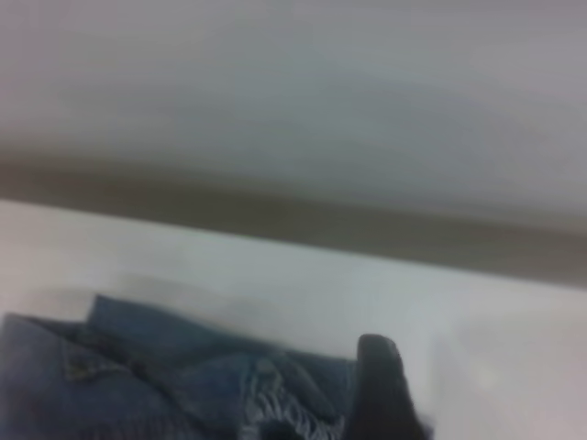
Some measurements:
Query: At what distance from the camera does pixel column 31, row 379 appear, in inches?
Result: 17.2 inches.
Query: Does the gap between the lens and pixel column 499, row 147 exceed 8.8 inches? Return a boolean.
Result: True
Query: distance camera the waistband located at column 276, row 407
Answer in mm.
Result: 409 millimetres.
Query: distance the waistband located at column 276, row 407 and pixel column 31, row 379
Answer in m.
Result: 0.192 metres.
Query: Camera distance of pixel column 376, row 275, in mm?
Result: 429 millimetres.
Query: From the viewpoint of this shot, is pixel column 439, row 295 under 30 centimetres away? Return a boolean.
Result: False
